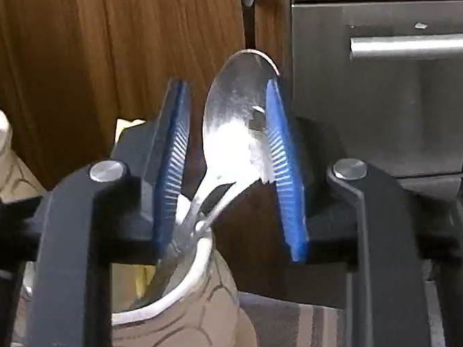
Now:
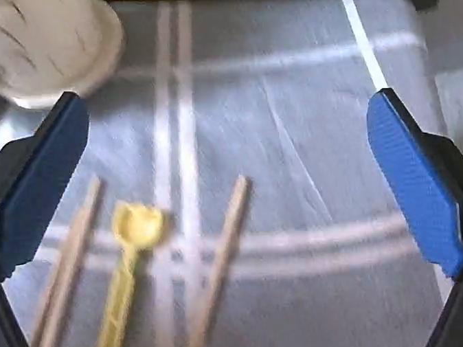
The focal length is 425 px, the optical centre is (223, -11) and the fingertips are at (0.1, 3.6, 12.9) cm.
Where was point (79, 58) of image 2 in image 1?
out of view
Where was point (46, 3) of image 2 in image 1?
[186, 345]
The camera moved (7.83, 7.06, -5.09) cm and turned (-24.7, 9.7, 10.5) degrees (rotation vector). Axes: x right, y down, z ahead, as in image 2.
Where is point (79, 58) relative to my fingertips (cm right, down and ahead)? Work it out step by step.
In image 1: out of view, so can't triangulate
Depth by eye ≈ 24.4 cm
Right of the camera ≈ -8.8 cm
Down from the camera ≈ 4.2 cm
From the fingertips = (right, down, depth) - fingertips = (-8.8, 4.2, 24.4) - (0.1, 3.6, 12.9) = (-8.9, 0.6, 11.5) cm
Would closing now pinch that exact spot? no
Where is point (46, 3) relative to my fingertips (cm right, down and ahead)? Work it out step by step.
In image 1: (186, 345)
Lens distortion: too large to triangulate
Depth by eye ≈ 21.3 cm
Right of the camera ≈ -9.5 cm
Down from the camera ≈ 0.7 cm
From the fingertips = (right, down, depth) - fingertips = (-9.5, 0.7, 21.3) - (0.1, 3.6, 12.9) = (-9.6, -2.9, 8.4) cm
Would closing now pinch that exact spot? no
